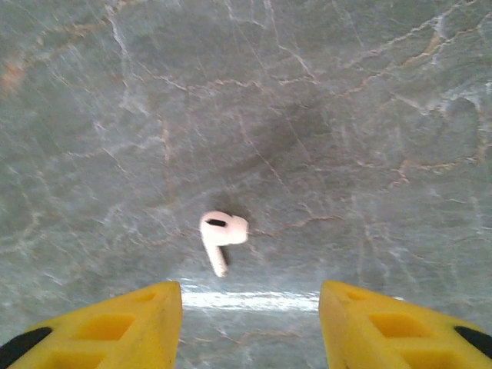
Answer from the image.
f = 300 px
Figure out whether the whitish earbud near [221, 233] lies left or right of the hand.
left

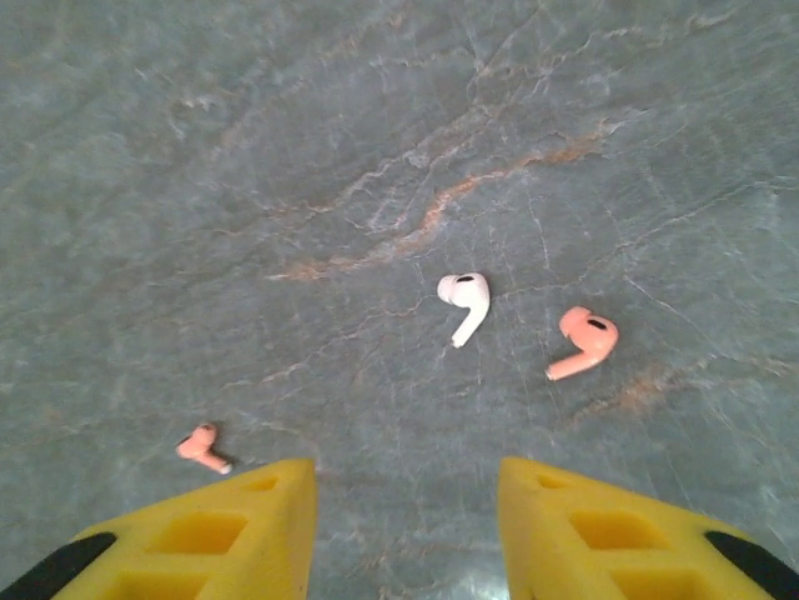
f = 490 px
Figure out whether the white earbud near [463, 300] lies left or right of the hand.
right

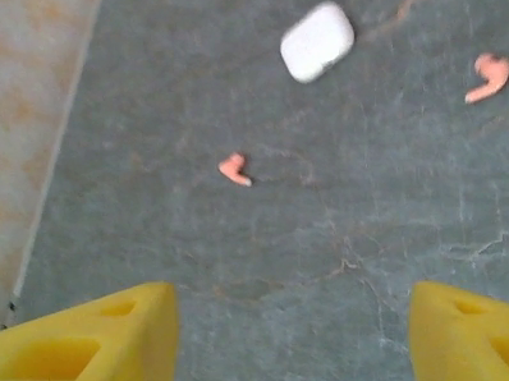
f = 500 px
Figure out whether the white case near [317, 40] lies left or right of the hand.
right

